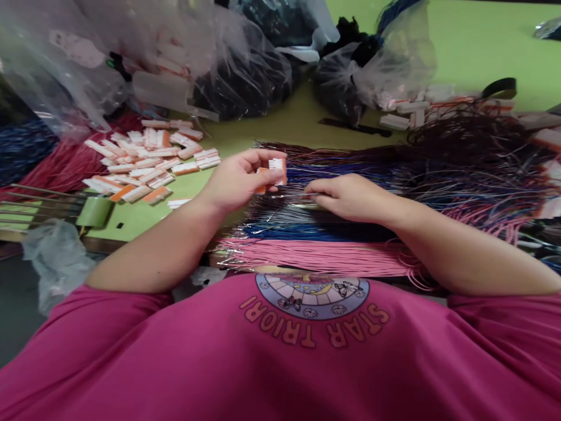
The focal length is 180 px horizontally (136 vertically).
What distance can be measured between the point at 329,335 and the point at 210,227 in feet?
0.653

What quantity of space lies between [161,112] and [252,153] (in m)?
0.299

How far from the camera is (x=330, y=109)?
369mm

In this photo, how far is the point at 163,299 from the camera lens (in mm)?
255

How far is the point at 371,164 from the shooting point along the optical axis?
329 millimetres

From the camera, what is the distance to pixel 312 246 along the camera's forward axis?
291 millimetres

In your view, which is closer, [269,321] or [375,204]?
[269,321]

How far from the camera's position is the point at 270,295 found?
196 millimetres

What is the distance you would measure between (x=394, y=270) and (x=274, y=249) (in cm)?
19.2

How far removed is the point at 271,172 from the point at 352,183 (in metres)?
0.099

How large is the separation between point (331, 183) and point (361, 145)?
8.92 inches

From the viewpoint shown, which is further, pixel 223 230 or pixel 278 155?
pixel 223 230

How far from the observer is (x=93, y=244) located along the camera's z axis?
0.328m

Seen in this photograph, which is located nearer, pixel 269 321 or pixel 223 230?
pixel 269 321

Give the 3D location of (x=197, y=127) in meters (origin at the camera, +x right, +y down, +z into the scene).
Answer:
(-0.167, -0.221, 0.378)

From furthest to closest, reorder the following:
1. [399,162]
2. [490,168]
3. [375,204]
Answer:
1. [399,162]
2. [490,168]
3. [375,204]

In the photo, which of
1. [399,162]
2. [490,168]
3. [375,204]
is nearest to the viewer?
[375,204]

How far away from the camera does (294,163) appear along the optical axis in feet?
1.112

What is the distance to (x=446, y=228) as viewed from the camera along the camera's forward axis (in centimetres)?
19.1

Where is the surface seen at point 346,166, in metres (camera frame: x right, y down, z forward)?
(0.122, -0.108, 0.337)

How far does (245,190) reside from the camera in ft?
0.732

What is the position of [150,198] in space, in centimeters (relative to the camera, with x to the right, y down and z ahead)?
(-22.7, -2.8, 32.8)

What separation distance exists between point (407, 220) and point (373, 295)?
113 millimetres
